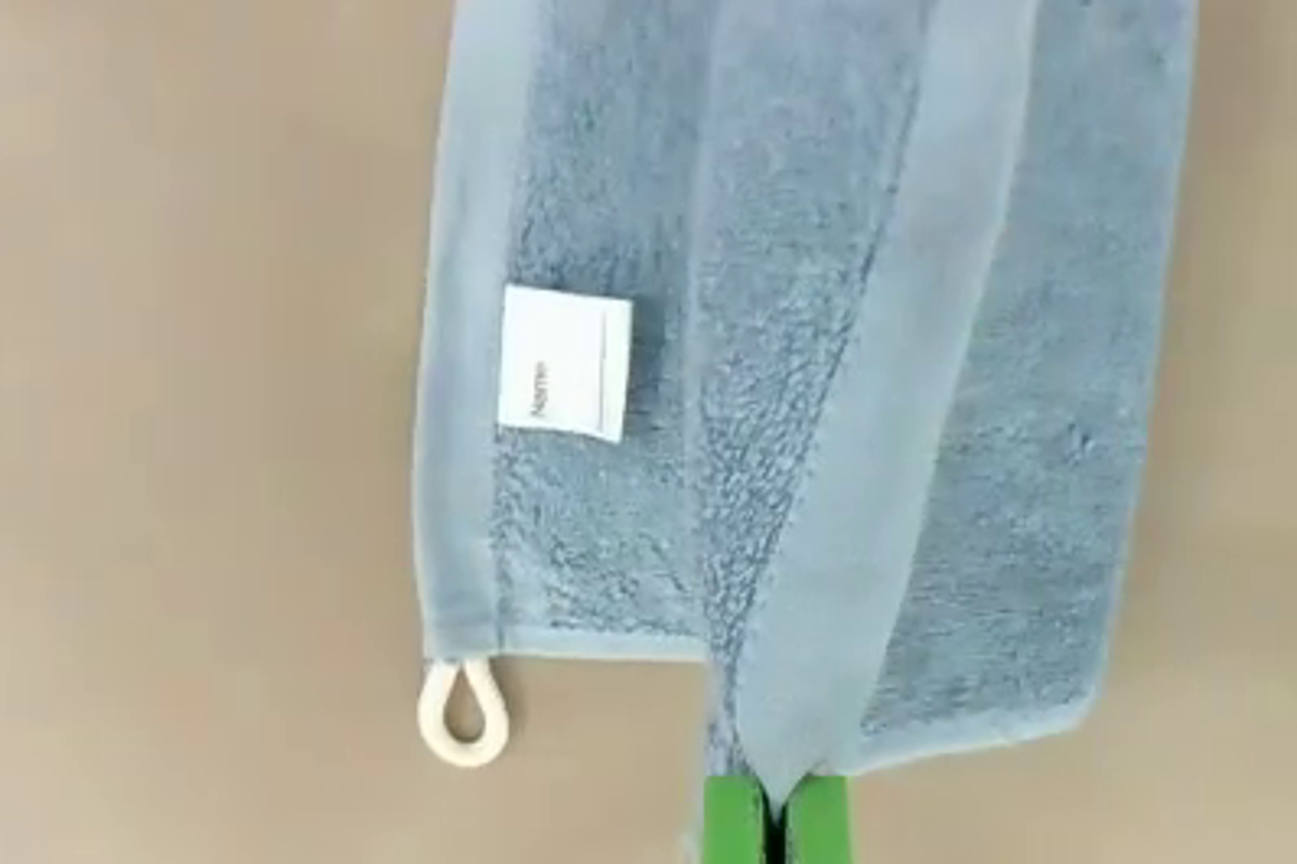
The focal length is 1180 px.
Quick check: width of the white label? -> around 2.9 centimeters
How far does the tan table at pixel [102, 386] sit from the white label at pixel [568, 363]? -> around 11.9 centimeters
